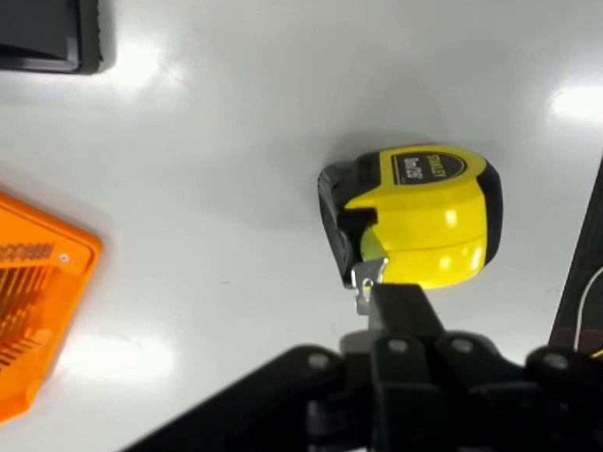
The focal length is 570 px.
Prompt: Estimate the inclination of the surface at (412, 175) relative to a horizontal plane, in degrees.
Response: 82°

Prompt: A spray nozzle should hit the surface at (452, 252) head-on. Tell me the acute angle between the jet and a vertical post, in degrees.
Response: 2°

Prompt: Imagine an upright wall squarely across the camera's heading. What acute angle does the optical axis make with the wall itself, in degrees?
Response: 19°

